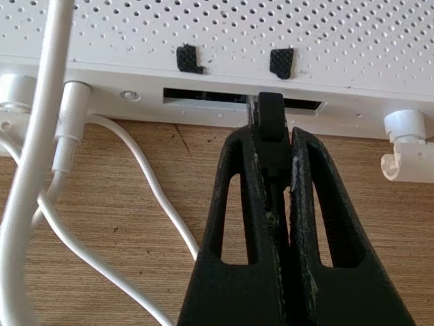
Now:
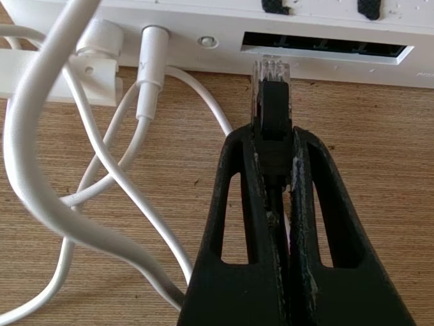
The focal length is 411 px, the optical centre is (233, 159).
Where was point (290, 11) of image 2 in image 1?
[204, 70]
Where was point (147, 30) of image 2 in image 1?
[68, 85]
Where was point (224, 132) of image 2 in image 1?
[148, 180]
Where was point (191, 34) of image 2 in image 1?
[113, 88]
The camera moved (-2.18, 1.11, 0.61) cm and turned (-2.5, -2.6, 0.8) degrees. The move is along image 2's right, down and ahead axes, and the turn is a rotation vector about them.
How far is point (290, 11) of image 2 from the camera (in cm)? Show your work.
In image 1: (204, 70)
Lens distortion: small
With the camera's turn undone = (204, 70) rotated by (2.5, 2.6, -0.8) degrees = (221, 52)
Shift in x = 221 - 290 = -69 px
Pixels from centre = 221 - 233 = -12 px
Depth = (focal length * move right - pixels from centre * move ahead) / shift = (411 * (-2.18) - (-12) * 0.61) / (-69) = (-895.98 - (-7.32)) / (-69) = -888.66 / (-69) = 12.9 cm
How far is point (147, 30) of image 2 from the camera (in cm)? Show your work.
In image 1: (68, 85)
Lens distortion: small
With the camera's turn undone = (68, 85) rotated by (2.5, 2.6, -0.8) degrees = (87, 70)
Shift in x = 87 - 147 = -60 px
Pixels from centre = 87 - 233 = -146 px
Depth = (focal length * move right - pixels from centre * move ahead) / shift = (411 * (-2.18) - (-146) * 0.61) / (-60) = (-895.98 - (-89.06)) / (-60) = -806.92 / (-60) = 13.4 cm
